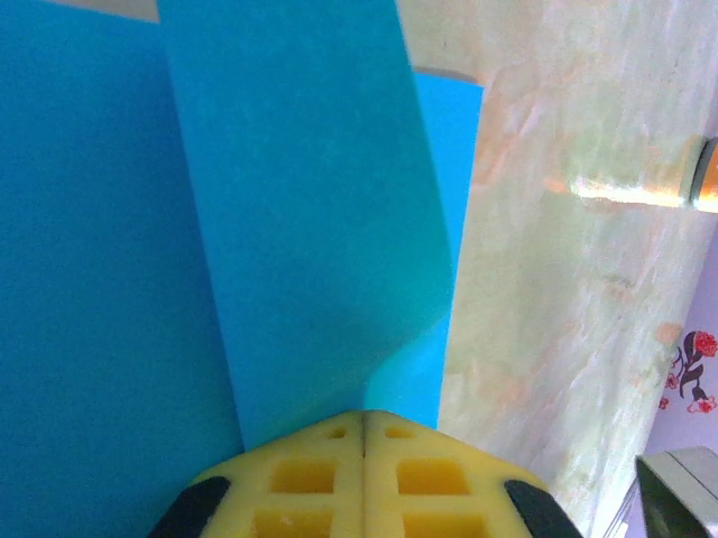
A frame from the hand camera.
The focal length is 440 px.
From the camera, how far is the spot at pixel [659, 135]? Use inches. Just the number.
8.4

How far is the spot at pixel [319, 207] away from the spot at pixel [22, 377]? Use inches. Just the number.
1.6

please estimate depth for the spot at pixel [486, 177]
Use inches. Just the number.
4.2

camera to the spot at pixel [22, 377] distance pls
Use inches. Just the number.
1.9

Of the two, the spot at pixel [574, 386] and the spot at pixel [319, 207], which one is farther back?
spot at pixel [574, 386]

